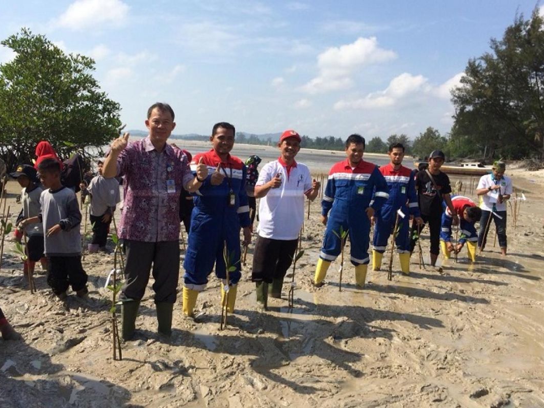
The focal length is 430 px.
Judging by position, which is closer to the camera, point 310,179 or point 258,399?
point 258,399

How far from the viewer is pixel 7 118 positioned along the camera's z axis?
46.9ft

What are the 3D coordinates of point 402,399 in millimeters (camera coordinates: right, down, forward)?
(961, 1440, 3141)

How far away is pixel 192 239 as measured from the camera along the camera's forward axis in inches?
160

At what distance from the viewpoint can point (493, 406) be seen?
3.10m

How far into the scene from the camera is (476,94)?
39.9 m

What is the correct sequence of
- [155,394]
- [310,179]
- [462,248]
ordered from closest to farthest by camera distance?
[155,394], [310,179], [462,248]

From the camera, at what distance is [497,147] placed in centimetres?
4344

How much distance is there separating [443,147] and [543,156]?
27448 mm

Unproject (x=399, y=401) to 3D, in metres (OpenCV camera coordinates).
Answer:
(0.93, 1.44, 3.11)

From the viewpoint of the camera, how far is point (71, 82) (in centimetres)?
1548

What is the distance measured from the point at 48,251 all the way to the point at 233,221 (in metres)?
1.99

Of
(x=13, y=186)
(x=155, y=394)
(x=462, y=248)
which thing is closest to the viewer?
(x=155, y=394)

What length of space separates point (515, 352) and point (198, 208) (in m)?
3.27

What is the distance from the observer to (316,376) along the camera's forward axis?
341cm

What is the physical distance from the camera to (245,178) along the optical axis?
4304 mm

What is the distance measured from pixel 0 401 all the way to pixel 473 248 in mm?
6953

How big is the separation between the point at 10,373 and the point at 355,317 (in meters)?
3.25

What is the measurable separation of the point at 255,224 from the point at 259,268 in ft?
18.3

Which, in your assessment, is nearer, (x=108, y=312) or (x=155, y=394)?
(x=155, y=394)

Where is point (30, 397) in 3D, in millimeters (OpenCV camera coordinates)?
(-1673, 1342, 2948)

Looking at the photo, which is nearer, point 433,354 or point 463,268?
point 433,354

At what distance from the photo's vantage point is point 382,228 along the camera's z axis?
614 cm
